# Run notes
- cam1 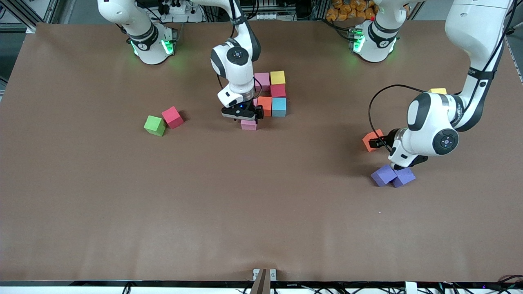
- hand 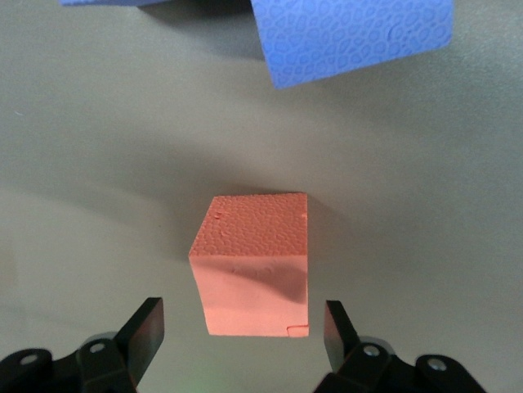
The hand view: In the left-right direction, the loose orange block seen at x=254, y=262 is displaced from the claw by 0.6 cm right.
